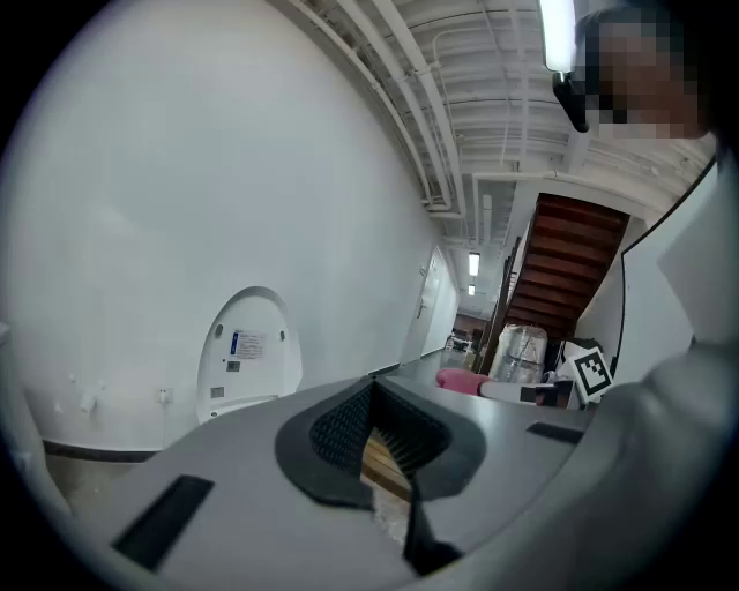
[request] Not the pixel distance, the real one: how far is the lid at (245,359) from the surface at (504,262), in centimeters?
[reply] 412.3 cm
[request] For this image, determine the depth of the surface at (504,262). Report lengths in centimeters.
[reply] 298.8 cm
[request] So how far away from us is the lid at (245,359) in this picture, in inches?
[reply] 21.3 in
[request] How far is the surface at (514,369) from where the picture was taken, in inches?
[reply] 63.8 in
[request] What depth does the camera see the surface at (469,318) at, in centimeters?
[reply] 493.0 cm
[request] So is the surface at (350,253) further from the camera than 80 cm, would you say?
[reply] Yep
